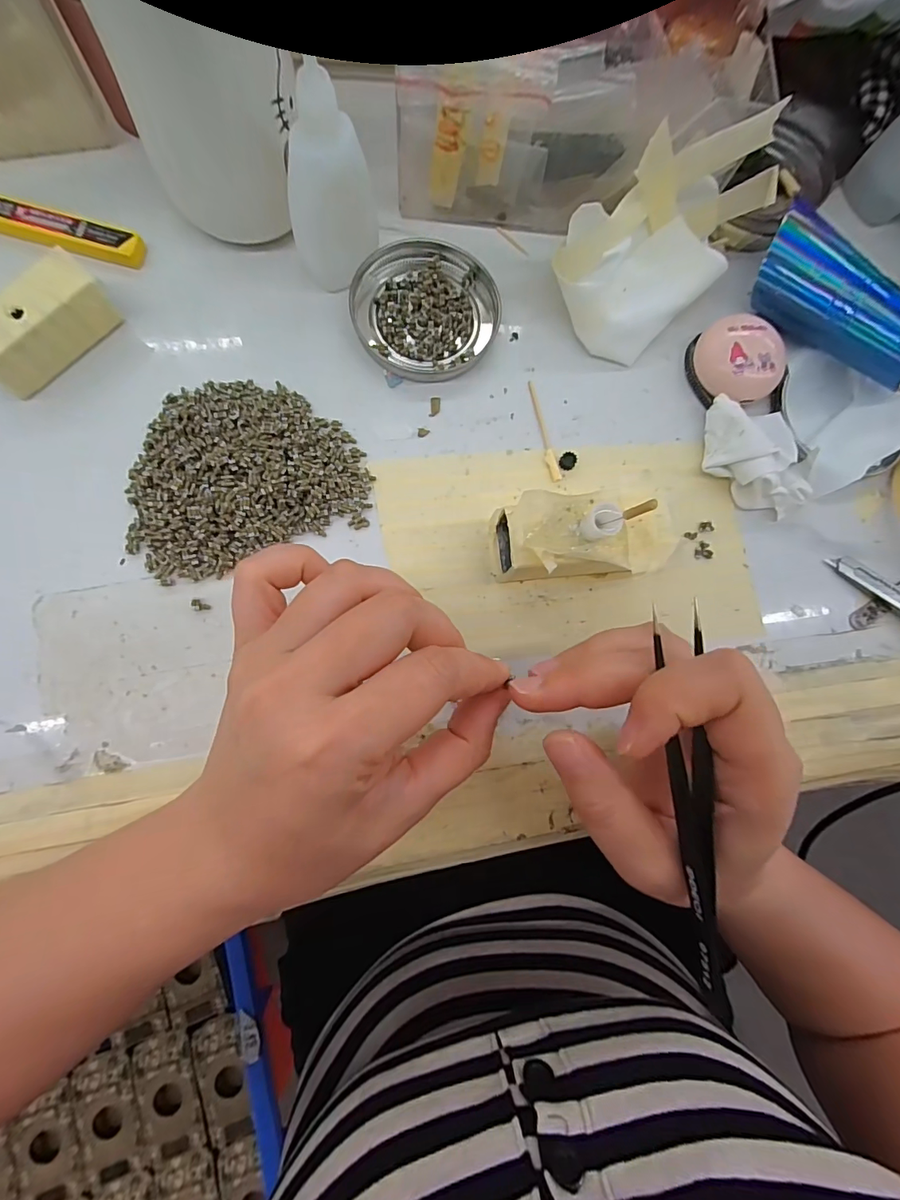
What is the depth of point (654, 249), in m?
0.21
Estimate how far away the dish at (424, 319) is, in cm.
25.3
